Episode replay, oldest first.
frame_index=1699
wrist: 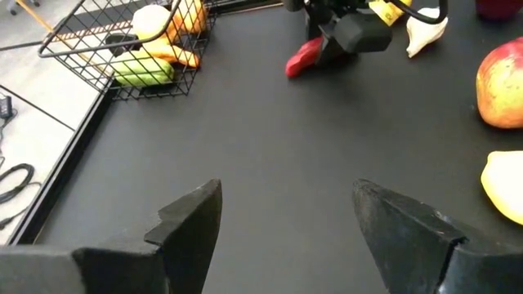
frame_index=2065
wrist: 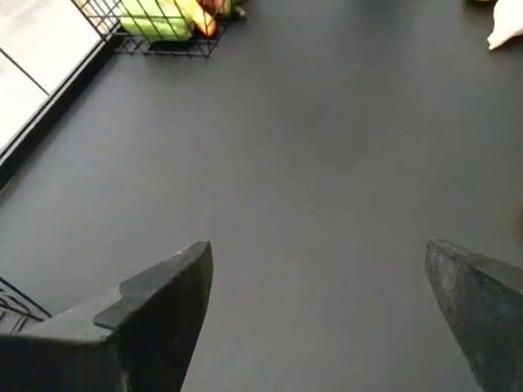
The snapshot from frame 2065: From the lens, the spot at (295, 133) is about 15 inches away.
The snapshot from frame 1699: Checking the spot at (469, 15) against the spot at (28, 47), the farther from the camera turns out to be the spot at (28, 47).
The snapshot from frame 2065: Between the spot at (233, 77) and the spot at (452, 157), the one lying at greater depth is the spot at (233, 77).
